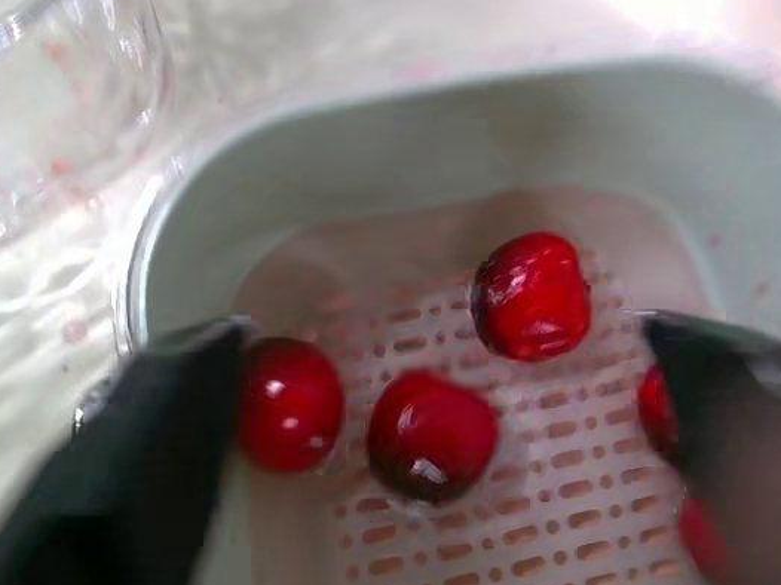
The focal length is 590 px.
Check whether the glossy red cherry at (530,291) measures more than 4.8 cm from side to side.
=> No.
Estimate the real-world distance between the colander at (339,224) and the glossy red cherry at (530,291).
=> Between the colander at (339,224) and the glossy red cherry at (530,291), the distance is 5.5 cm.
